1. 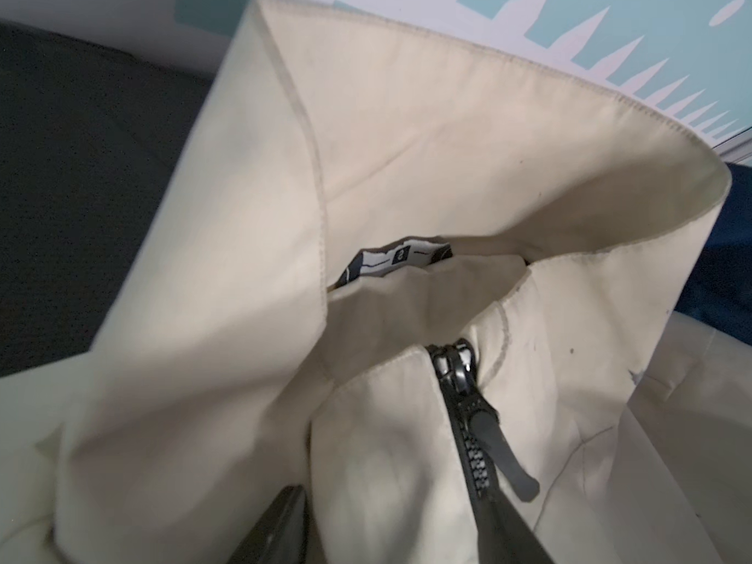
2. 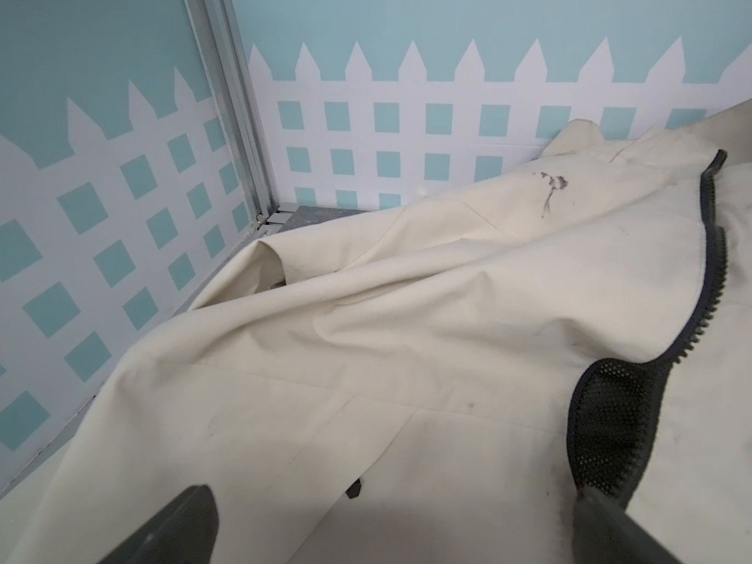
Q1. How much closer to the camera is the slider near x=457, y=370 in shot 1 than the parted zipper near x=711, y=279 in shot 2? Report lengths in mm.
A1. 36

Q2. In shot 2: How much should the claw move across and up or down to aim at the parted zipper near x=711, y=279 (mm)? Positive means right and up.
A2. +137, +25

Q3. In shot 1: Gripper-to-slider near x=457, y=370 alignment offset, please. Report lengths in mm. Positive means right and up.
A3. +22, +15

